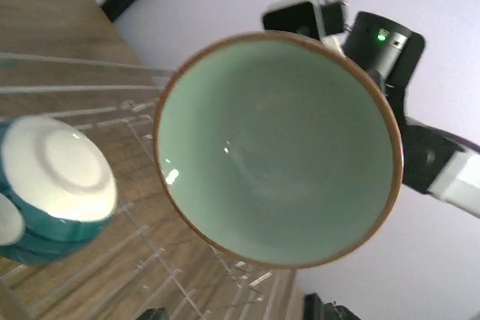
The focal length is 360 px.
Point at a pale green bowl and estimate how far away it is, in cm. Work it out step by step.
Location: (278, 138)
Endpoints: (155, 150), (401, 150)
Apparent size = 401 - 155 = 246 px
Real size ~ 11.4 cm
Distance from the camera = focal length * real size / apparent size = 360 * 11.4 / 246 = 16.7 cm
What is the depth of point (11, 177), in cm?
22.7
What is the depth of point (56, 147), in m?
0.254
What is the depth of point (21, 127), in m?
0.245
